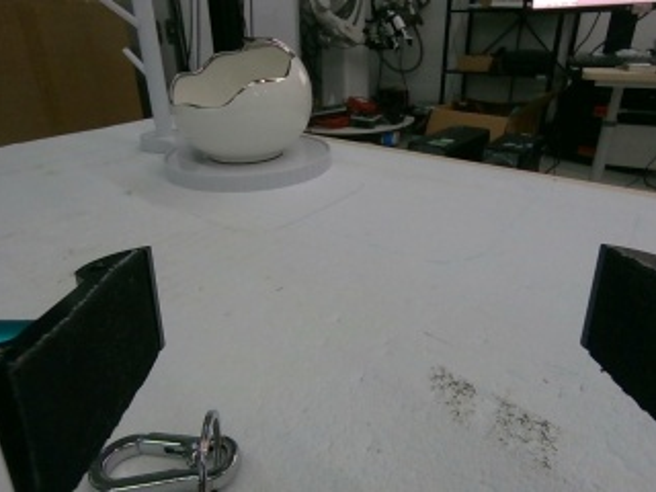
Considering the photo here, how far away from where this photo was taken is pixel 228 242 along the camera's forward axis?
30.1cm

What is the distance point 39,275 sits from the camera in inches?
10.50

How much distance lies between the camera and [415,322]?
21.8 centimetres

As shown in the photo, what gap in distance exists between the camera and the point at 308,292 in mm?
245

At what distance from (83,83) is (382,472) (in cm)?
206.5

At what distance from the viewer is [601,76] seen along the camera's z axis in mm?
1166

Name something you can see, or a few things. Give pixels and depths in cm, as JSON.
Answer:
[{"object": "clasp", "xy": [167, 462], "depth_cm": 15.2}]

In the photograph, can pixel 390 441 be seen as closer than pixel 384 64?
Yes

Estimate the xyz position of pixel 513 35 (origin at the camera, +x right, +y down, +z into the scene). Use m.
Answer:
(1.180, -1.338, 2.830)

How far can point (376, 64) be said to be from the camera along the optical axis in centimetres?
330.7

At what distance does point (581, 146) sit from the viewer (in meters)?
2.277

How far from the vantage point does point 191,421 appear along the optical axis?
0.167 m

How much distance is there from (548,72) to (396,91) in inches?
39.90

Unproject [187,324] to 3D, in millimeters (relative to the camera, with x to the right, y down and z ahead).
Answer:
(-70, 39, 220)

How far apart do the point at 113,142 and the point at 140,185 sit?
195 mm

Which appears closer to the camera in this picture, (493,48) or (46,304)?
(46,304)

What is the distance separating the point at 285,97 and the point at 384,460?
310 mm

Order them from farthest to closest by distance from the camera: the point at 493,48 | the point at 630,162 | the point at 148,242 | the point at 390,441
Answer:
the point at 493,48
the point at 630,162
the point at 148,242
the point at 390,441
